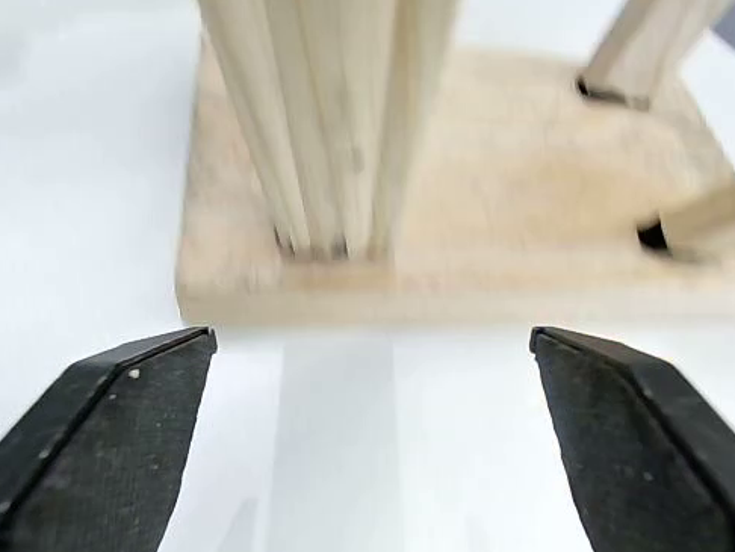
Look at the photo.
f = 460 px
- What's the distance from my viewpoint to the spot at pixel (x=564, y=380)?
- Approximately 0.085 meters.
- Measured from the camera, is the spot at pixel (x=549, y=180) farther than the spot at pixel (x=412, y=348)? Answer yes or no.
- yes
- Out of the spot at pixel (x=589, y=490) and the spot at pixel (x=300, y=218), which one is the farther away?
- The spot at pixel (x=300, y=218) sits farther back.
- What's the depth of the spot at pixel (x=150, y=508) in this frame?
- The camera is 0.070 meters from the spot at pixel (x=150, y=508).
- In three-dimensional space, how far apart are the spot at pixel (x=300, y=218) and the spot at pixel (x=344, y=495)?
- About 0.086 meters apart.
